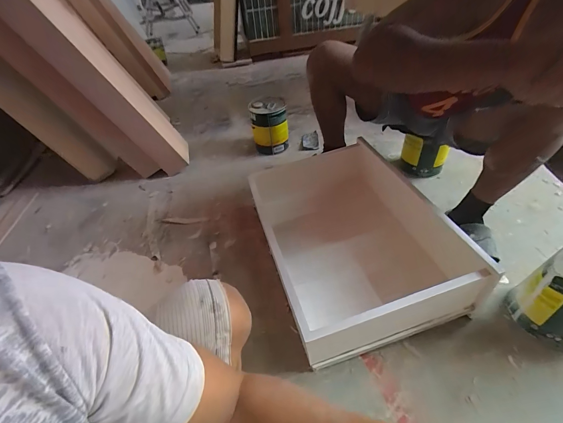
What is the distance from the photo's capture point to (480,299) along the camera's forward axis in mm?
643

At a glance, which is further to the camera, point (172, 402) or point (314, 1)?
point (314, 1)

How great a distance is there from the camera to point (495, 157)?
0.727 metres

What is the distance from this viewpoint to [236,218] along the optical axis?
1.014m

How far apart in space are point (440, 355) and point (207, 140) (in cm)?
130.7

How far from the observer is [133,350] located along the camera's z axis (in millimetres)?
229

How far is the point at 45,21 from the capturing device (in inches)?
31.26

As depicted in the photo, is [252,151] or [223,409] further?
[252,151]

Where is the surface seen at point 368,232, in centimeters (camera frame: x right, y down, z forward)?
(25.7, 6.1, 85.0)

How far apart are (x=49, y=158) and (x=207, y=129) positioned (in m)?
0.674

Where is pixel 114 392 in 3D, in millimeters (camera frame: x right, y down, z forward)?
(-121, 131, 208)

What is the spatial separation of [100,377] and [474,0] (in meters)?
0.823

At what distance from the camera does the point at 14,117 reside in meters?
0.992

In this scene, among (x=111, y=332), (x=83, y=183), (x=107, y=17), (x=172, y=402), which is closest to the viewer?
(x=111, y=332)

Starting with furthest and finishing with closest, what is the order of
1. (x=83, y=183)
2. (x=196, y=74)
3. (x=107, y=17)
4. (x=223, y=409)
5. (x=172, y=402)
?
(x=196, y=74) > (x=107, y=17) > (x=83, y=183) > (x=223, y=409) > (x=172, y=402)

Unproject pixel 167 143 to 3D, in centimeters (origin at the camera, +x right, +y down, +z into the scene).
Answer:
(-45.6, -27.2, 115.4)

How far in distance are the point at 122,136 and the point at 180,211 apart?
0.370 metres

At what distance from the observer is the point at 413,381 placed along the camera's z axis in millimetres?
626

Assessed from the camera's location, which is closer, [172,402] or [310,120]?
[172,402]

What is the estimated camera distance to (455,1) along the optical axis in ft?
1.838

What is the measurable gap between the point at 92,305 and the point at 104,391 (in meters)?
0.061

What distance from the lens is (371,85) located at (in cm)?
80.7

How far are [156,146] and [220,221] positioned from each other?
1.392 ft
